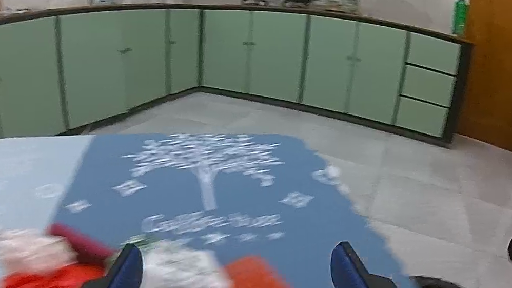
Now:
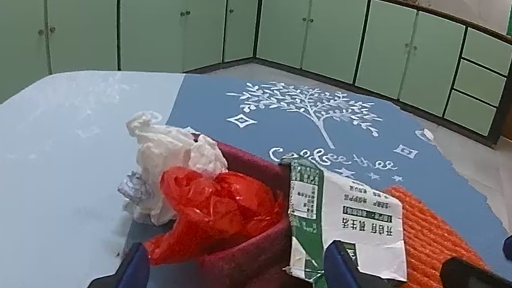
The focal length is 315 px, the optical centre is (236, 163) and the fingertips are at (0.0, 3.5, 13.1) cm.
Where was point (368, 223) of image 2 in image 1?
out of view
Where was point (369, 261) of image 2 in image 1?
out of view
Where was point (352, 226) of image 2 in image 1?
out of view
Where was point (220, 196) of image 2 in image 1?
out of view
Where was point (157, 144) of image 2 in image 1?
[4, 251]
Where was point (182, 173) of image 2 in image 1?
[13, 280]
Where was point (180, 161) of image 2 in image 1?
[22, 265]
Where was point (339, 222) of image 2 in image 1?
out of view
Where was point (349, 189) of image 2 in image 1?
[165, 280]
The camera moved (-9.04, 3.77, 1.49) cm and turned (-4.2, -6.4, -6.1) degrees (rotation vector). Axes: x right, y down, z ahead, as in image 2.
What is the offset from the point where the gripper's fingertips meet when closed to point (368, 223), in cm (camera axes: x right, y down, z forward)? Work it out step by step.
Same point in image 1: out of view, so can't triangulate
Estimated depth ≈ 15.9 cm
Right of the camera ≈ 7.2 cm
Down from the camera ≈ 3.3 cm
From the fingertips = (right, down, depth) - fingertips = (7.2, 3.3, 15.9) - (0.0, 3.5, 13.1) = (7.2, -0.2, 2.8) cm
Between the fingers? no
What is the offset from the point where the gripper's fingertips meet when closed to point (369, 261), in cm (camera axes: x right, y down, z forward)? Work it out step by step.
Same point in image 1: out of view, so can't triangulate
Estimated depth ≈ 14.7 cm
Right of the camera ≈ 6.8 cm
Down from the camera ≈ 5.1 cm
From the fingertips = (right, down, depth) - fingertips = (6.8, 5.1, 14.7) - (0.0, 3.5, 13.1) = (6.8, 1.6, 1.6) cm
Between the fingers? no
